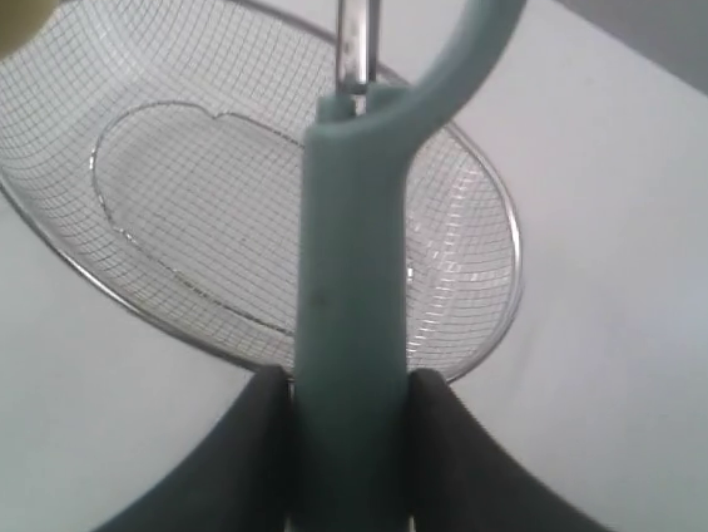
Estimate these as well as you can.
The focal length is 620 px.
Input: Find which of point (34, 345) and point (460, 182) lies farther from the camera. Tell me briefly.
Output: Point (460, 182) is farther.
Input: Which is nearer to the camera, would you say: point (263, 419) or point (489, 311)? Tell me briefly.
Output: Going with point (263, 419).
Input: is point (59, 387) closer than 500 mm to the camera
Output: Yes
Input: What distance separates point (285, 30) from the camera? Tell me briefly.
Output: Point (285, 30) sits about 385 mm away.
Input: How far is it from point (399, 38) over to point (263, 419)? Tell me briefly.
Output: Estimated: 460 mm.
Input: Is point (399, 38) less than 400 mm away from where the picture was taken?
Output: No
